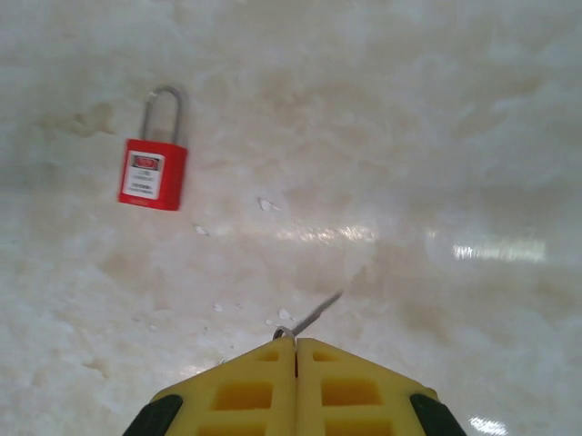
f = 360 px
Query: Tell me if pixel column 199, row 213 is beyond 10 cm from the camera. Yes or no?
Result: Yes.
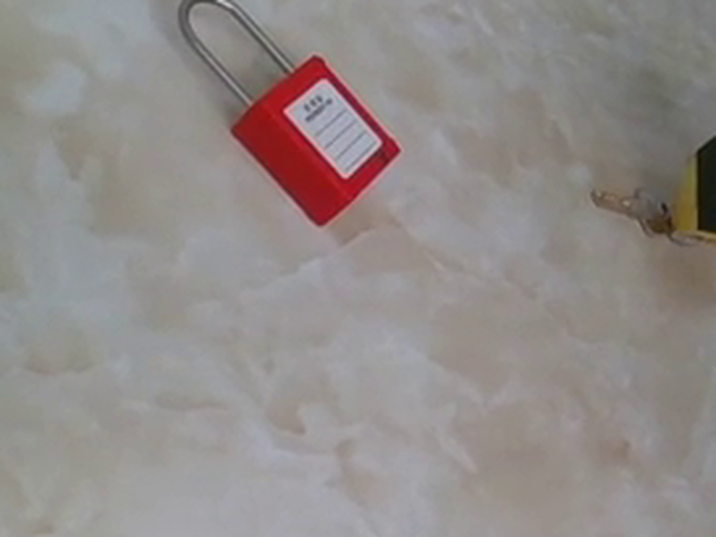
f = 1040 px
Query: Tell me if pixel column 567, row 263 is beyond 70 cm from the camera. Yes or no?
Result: No.
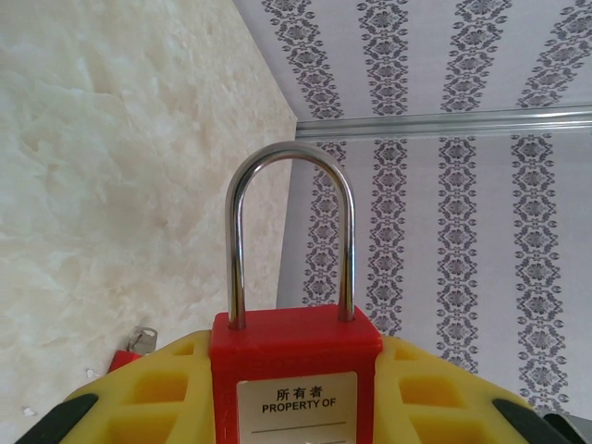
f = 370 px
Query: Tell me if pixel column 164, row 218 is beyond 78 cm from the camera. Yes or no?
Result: No.
